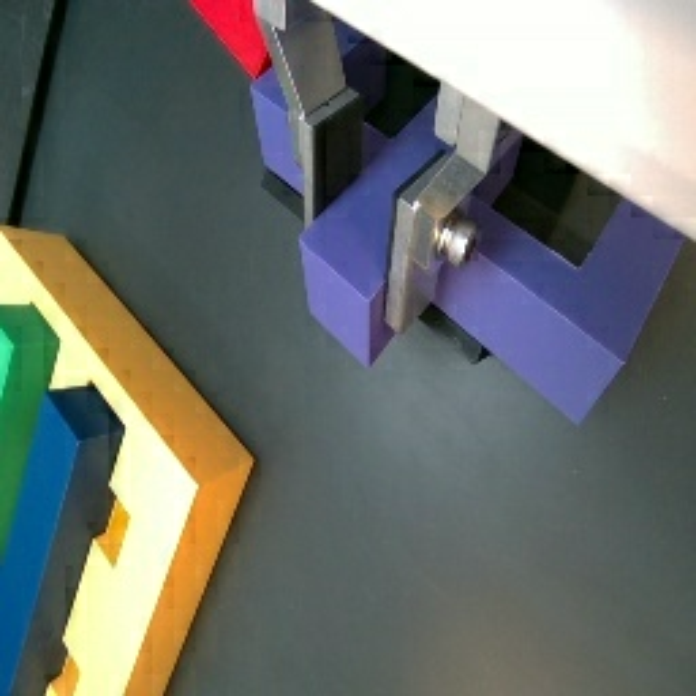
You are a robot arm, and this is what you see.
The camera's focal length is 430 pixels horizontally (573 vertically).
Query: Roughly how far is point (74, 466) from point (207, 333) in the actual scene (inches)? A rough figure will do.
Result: ~4 in
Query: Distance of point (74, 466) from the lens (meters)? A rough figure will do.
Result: Looks like 0.24 m.
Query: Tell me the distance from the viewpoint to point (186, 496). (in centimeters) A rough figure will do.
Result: The depth is 23 cm.
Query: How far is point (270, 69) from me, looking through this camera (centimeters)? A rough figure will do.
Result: It's 20 cm away.
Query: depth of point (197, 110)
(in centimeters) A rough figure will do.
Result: Looks like 29 cm.
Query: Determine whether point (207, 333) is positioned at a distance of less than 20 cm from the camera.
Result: no
